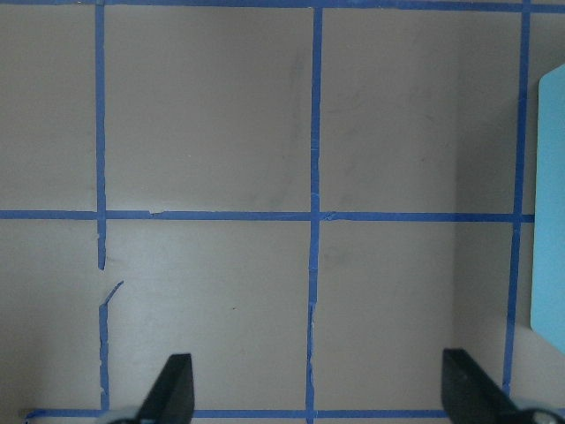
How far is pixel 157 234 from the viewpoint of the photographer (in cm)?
47.5

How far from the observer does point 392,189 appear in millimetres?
474

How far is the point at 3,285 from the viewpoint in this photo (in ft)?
1.568

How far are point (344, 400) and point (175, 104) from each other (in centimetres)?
40.0

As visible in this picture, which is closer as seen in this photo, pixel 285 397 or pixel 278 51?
pixel 278 51

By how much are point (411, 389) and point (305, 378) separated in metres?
0.130

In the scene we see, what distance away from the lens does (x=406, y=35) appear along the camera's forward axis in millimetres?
461

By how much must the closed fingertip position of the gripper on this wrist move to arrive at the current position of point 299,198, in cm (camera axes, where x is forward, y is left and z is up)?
(31.3, -0.6, 7.4)

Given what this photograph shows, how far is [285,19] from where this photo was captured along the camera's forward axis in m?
0.458

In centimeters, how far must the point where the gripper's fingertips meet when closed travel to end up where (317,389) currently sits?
36.7

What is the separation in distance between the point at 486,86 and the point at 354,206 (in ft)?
0.666

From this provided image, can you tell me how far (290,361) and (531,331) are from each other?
0.290 m

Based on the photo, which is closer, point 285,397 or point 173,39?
point 173,39

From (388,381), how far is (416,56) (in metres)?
0.381

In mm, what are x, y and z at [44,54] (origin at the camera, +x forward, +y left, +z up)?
(458, 269, 177)

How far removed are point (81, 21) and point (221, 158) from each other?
216 mm

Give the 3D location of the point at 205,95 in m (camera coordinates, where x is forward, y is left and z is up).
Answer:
(0.463, 0.089, 0.131)

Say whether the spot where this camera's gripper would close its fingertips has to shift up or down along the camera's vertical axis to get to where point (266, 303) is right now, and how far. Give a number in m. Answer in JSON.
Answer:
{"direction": "down", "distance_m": 0.050}

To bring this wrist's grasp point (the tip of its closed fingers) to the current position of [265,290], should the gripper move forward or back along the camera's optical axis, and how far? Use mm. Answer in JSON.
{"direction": "forward", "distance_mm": 322}

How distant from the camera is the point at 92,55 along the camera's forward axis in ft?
1.504

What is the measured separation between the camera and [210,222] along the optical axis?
474mm

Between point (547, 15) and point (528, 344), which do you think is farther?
point (528, 344)

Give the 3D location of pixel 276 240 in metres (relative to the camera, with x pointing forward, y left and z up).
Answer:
(0.477, 0.009, -0.033)

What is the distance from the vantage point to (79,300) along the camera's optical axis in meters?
0.480

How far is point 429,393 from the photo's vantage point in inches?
19.48
